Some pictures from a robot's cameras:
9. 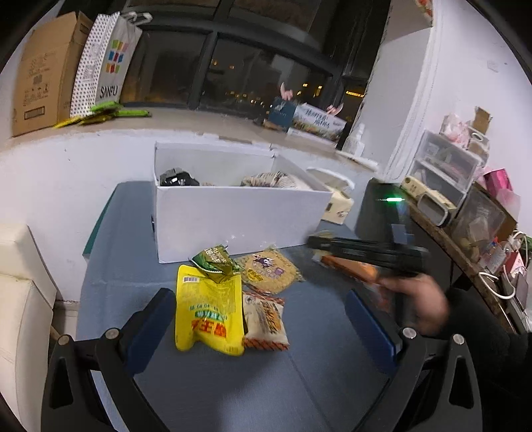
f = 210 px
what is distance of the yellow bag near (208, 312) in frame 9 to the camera About 20.5 cm
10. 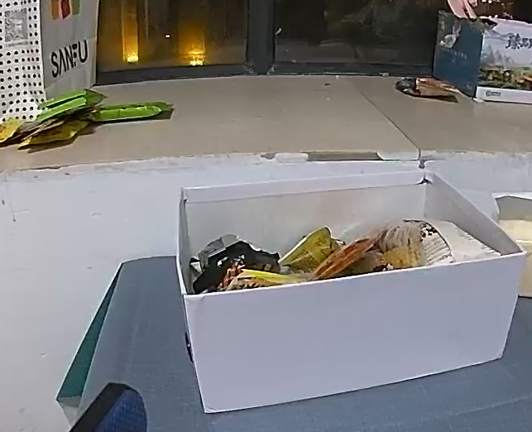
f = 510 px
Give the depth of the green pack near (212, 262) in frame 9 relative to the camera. About 25.4 cm
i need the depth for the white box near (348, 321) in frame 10 About 38.5 cm
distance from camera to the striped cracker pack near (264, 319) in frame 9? About 22.1 cm
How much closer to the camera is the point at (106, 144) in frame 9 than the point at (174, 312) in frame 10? 20.4 cm
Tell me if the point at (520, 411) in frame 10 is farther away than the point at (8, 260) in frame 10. No
